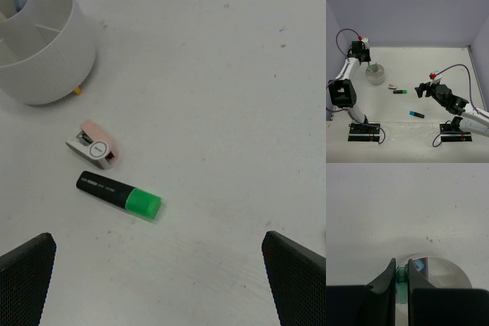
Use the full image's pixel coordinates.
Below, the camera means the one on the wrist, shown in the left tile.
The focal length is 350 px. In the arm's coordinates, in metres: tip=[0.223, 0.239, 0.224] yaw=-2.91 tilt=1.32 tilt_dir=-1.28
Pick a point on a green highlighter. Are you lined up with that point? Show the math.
Green highlighter: pixel (120, 194)
Spot straight below the gripper: (214, 300)
Gap right in the image ≈ -0.094 m
Gap up in the image ≈ 0.114 m
Image right, in the arm's axes = (cos(yaw), sin(yaw)) = (cos(-2.91), sin(-2.91)) = (-0.973, -0.230)
Image up, in the arm's axes = (-sin(yaw), cos(yaw)) = (0.230, -0.973)
Move = gap right * image right + gap up * image up = -0.094 * (-0.973, -0.230) + 0.114 * (0.230, -0.973) = (0.118, -0.089) m
New position = tip + move = (0.223, 0.239) + (0.118, -0.089) = (0.341, 0.150) m
Length of the move = sqrt(0.118^2 + (-0.089)^2) = 0.148 m
Lined up (within 0.02 m)? 0.148 >= 0.02, so no
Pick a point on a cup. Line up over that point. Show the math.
Cup: pixel (33, 46)
Spot straight below the gripper: (214, 300)
Gap right in the image ≈ -0.193 m
Gap up in the image ≈ 0.294 m
Image right, in the arm's axes = (cos(yaw), sin(yaw)) = (cos(-2.91), sin(-2.91)) = (-0.973, -0.230)
Image up, in the arm's axes = (-sin(yaw), cos(yaw)) = (0.230, -0.973)
Move = gap right * image right + gap up * image up = -0.193 * (-0.973, -0.230) + 0.294 * (0.230, -0.973) = (0.255, -0.242) m
New position = tip + move = (0.223, 0.239) + (0.255, -0.242) = (0.478, -0.003) m
Length of the move = sqrt(0.255^2 + (-0.242)^2) = 0.352 m
Lined up before the move (within 0.02 m)? 0.352 >= 0.02, so no
